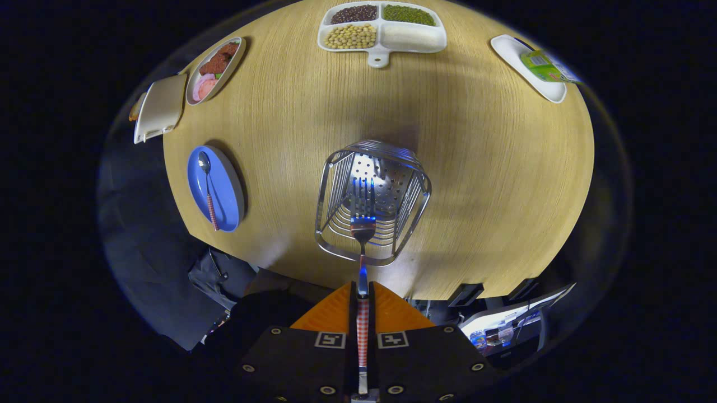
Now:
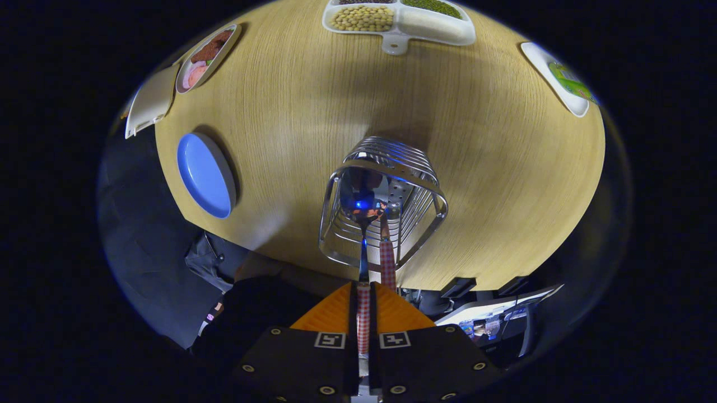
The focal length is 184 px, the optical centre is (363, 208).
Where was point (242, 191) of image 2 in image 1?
[250, 203]
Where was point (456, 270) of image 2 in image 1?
[461, 276]
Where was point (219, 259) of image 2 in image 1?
[223, 277]
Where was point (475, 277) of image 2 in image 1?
[482, 283]
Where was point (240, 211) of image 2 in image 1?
[247, 225]
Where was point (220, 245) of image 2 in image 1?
[224, 264]
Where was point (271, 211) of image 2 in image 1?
[275, 221]
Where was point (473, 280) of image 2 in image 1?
[479, 285]
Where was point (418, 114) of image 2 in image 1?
[404, 120]
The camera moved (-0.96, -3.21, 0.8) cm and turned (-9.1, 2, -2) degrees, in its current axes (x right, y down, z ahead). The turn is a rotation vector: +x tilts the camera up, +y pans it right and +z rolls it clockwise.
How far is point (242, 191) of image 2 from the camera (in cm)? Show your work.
In image 1: (250, 203)
Lens distortion: too large to triangulate
Estimated depth ≈ 28.0 cm
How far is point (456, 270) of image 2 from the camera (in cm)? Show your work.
In image 1: (461, 276)
Lens distortion: too large to triangulate
Estimated depth ≈ 29.1 cm
